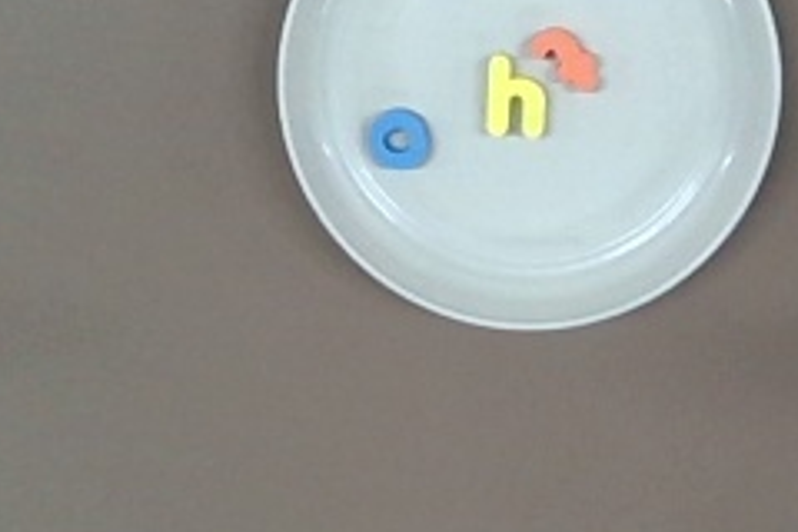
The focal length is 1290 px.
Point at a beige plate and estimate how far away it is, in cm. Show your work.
Location: (583, 241)
Edges: (277, 83), (783, 83)
Size in pixels = 783 - 277 = 506 px
Real size ≈ 20.0 cm
Depth = focal length · real size / size in pixels = 1290 · 20.0 / 506 = 51.0 cm
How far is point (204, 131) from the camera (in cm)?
54.3
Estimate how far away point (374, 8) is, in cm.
51.8
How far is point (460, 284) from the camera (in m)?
0.55
